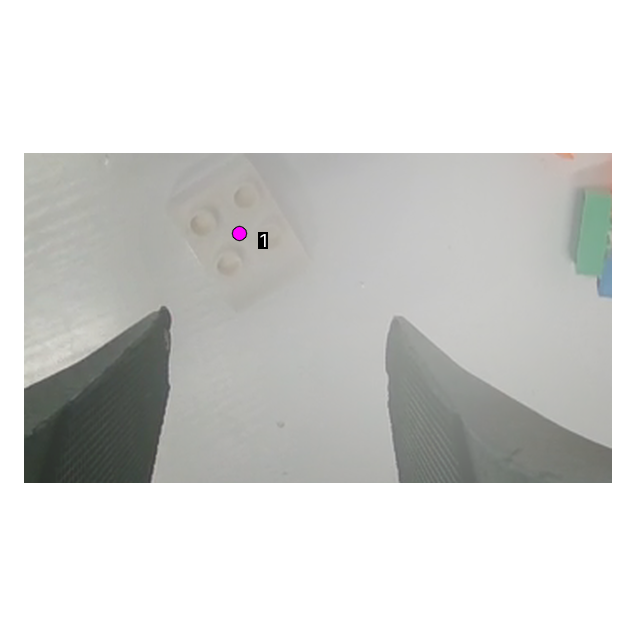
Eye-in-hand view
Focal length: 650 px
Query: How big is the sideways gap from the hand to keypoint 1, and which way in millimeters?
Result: Left by 17 mm.
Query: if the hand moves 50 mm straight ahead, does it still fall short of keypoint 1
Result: Yes.
